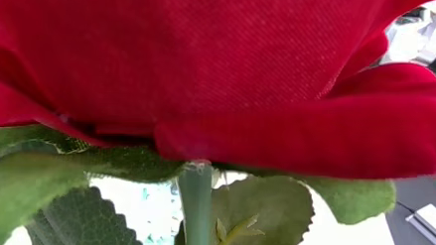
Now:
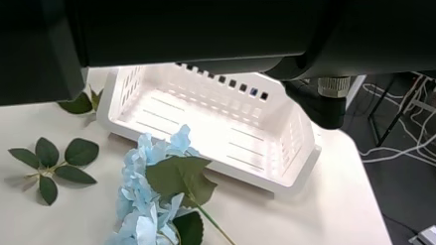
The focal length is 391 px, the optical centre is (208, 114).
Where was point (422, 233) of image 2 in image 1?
[419, 212]
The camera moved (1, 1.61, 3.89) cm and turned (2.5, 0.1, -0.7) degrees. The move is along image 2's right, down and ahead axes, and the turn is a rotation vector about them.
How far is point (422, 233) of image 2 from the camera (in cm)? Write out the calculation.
Same point in image 1: (419, 212)
Lens distortion: small
Corrected for the turn = (419, 212) rotated by (-2.5, -0.1, 0.7) degrees = (419, 233)
Shift in x = 419 - 422 = -3 px, too small to triangulate
Depth by eye ≈ 200.0 cm
